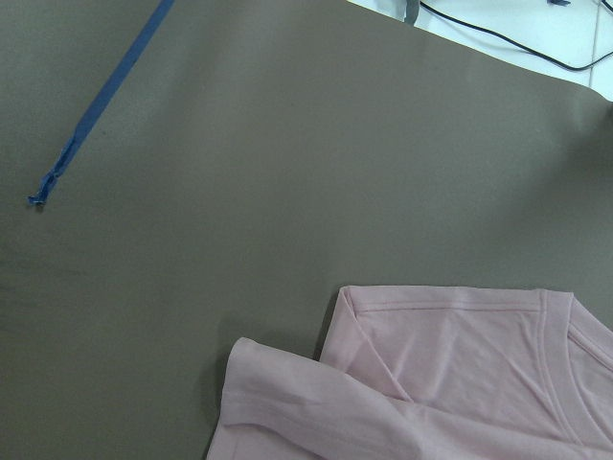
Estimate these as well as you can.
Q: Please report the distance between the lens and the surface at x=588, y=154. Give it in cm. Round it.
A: Maybe 35 centimetres.
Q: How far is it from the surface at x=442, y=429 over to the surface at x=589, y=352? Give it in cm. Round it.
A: Approximately 12 centimetres.
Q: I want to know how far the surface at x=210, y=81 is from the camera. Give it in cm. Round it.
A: Somewhere near 32 centimetres.
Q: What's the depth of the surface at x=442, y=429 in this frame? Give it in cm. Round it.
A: Depth: 26 centimetres.
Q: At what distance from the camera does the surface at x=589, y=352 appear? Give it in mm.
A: Roughly 290 millimetres from the viewpoint.
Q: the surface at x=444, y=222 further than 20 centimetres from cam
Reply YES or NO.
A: YES
